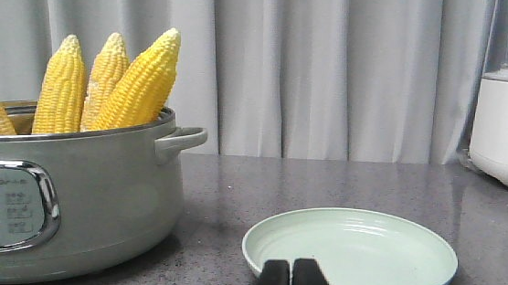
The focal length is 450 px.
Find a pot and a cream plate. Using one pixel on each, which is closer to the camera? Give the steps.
Pot: at (92, 198), depth ≈ 37.3 cm
Cream plate: at (385, 264), depth ≈ 43.5 cm
Compare the depths: 37.3 < 43.5
Answer: pot
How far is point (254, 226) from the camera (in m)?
0.462
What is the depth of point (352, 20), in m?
0.803
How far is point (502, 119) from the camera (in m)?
0.684
